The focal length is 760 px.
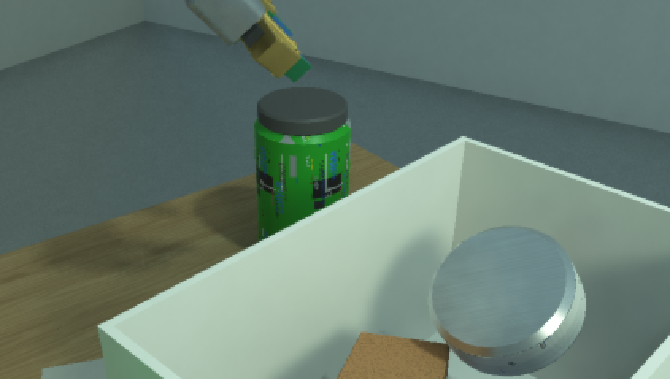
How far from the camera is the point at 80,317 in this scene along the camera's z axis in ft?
2.05

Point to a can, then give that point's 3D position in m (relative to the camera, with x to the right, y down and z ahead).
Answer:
(507, 300), at (0.095, 0.062, 0.426)

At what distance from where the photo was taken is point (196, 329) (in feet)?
1.29

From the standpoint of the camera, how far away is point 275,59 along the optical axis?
48.8cm

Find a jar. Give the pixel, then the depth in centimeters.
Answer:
(299, 156), 63.4 centimeters

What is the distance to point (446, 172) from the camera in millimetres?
537

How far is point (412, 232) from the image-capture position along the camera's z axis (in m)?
0.53

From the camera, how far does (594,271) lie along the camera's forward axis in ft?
1.66
